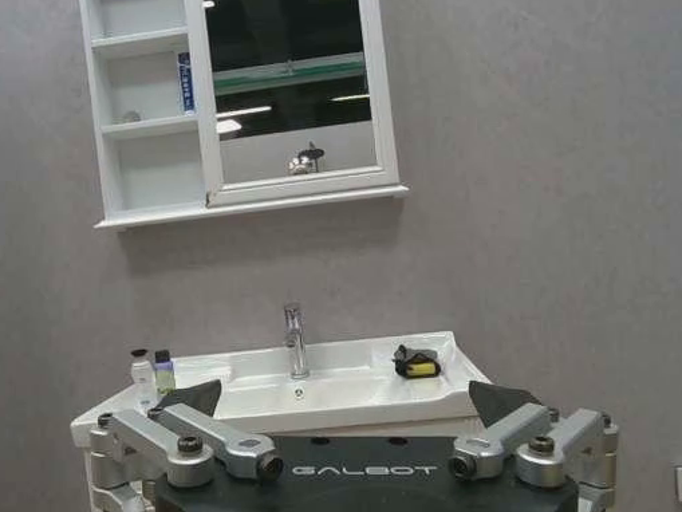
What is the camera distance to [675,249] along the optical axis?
1.373 metres

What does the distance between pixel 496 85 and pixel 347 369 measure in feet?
2.733

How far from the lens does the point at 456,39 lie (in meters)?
1.383

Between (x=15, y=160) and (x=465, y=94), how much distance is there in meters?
1.247

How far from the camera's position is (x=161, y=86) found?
1.396 m

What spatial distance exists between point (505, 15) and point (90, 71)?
1076 mm

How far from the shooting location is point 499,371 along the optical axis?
1394mm

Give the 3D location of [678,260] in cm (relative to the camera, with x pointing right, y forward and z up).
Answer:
(86.6, 137.3, -1.3)

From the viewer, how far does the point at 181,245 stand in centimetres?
141.8

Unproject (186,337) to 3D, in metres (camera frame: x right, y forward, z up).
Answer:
(-0.424, 1.421, -0.223)

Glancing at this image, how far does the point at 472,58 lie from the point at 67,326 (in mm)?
1317

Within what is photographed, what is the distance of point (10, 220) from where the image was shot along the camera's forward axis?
1.440m

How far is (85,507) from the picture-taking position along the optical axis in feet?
4.411

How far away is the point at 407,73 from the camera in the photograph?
1.390 m

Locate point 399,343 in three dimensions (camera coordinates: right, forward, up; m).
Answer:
(0.152, 1.371, -0.230)

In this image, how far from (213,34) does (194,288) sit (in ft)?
2.169

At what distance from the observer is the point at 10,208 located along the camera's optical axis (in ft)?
4.722

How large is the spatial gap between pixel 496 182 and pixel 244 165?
2.142ft
